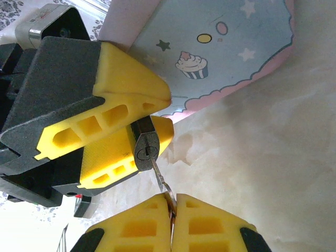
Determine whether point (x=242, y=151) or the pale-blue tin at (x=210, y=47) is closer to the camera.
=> the pale-blue tin at (x=210, y=47)
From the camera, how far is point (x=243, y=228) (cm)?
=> ~6.3cm
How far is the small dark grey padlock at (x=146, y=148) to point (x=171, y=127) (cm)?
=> ~2.8cm
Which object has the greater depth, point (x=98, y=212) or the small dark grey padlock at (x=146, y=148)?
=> point (x=98, y=212)
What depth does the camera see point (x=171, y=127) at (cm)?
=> ~12.4cm
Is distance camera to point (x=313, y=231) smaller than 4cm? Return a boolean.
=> false
